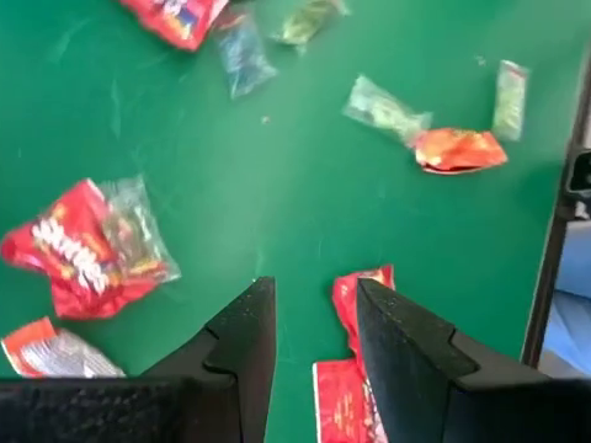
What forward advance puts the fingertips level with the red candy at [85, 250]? 0.137 metres or so.
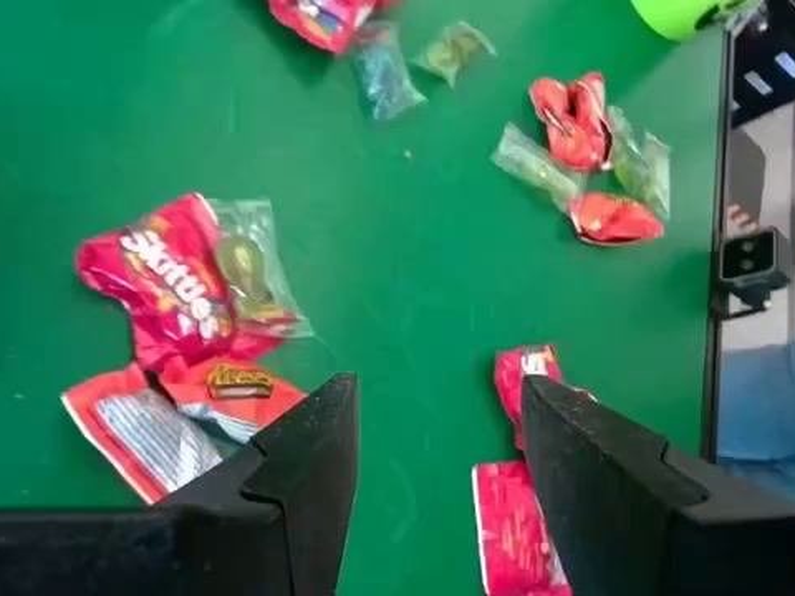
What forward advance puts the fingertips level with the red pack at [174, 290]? 0.127 metres or so.
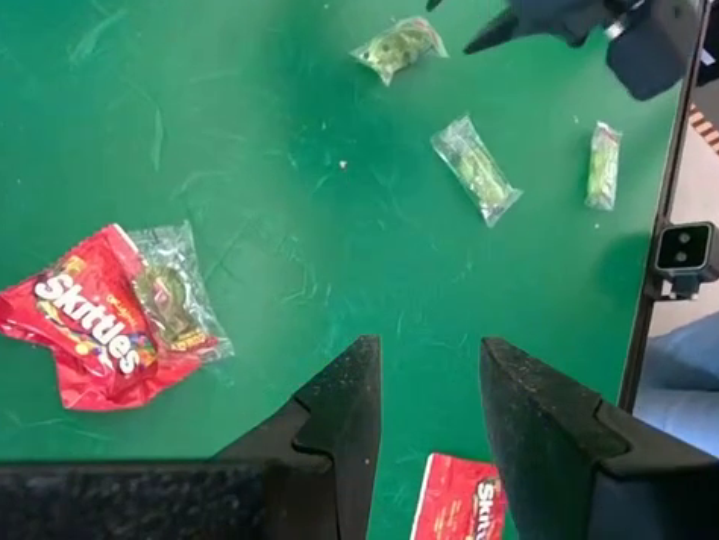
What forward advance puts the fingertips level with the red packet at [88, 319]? 0.109 metres or so.
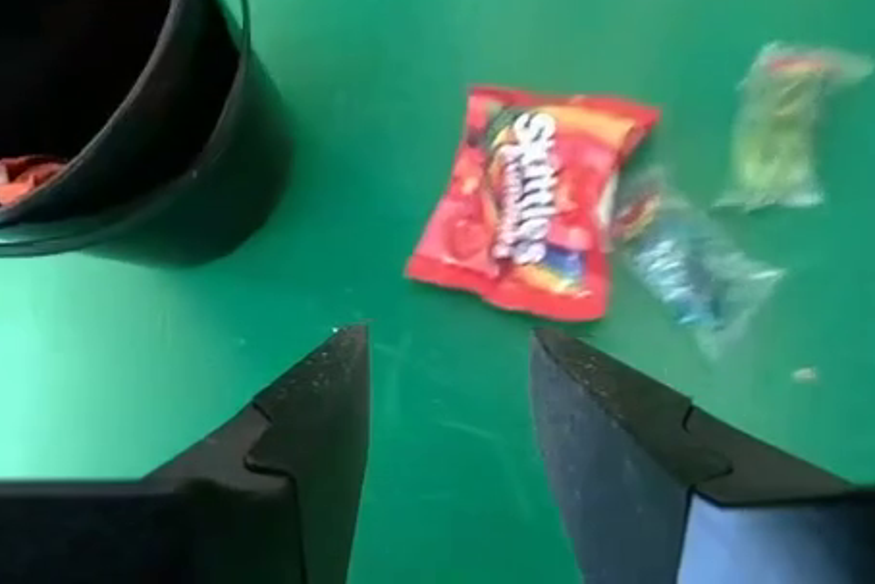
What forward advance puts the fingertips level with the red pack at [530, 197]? 0.138 metres or so.
